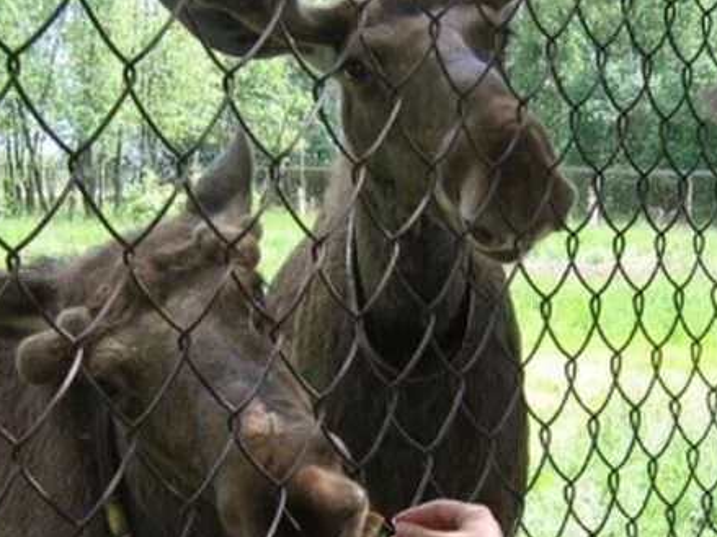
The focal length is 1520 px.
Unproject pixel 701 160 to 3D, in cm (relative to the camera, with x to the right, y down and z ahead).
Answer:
(93, -29, 419)

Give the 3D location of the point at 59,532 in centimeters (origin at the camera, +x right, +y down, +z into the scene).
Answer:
(-69, 61, 348)

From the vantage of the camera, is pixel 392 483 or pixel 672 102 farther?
pixel 672 102

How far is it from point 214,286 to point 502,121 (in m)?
0.91

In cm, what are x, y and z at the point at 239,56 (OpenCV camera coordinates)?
(-33, -58, 422)

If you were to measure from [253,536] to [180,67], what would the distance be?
295 cm

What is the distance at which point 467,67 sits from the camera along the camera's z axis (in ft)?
13.3

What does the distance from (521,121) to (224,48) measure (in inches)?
35.2

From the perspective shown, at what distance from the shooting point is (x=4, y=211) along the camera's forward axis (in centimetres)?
520

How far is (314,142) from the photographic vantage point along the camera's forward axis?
26.0ft

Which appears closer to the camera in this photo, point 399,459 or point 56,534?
point 56,534

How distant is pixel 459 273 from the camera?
14.4 ft

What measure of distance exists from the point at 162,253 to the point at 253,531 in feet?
2.47

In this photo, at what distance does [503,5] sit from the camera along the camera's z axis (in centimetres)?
461

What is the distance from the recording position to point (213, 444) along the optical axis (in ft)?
9.79

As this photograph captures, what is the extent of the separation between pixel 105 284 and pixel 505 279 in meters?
1.43

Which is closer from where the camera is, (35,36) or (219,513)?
(35,36)

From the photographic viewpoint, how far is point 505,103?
12.6 feet

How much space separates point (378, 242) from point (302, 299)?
0.98 feet

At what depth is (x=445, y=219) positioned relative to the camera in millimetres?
3993

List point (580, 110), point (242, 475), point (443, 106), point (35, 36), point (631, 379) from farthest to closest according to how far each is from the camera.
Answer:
point (631, 379) → point (443, 106) → point (580, 110) → point (242, 475) → point (35, 36)

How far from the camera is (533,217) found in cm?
362

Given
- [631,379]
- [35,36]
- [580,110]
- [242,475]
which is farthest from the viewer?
[631,379]
